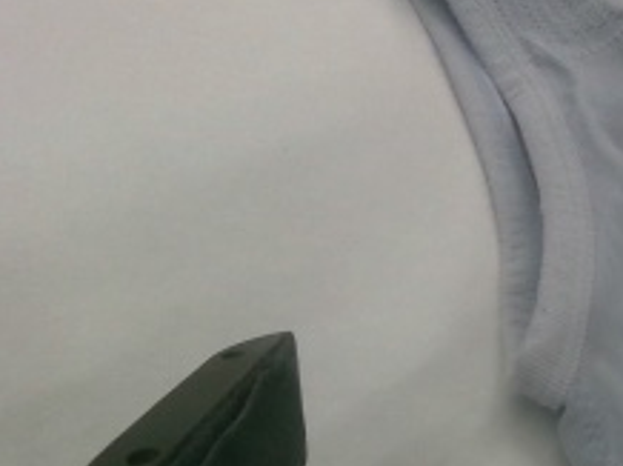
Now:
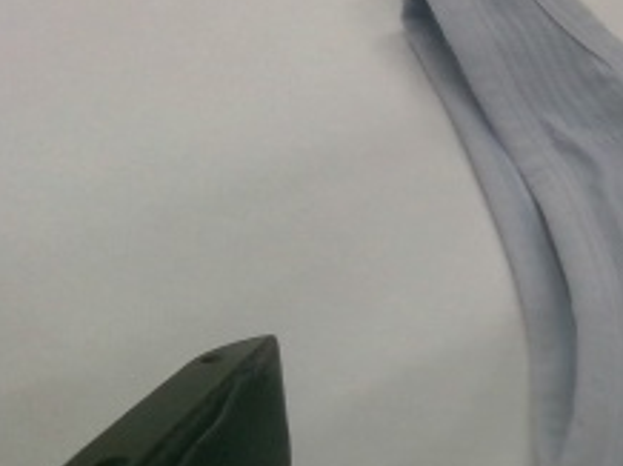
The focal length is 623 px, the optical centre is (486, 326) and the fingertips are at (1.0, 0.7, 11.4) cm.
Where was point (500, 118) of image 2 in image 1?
[479, 36]
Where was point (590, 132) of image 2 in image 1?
[567, 47]
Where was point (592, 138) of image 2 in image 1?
[570, 52]
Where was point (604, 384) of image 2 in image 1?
[567, 275]
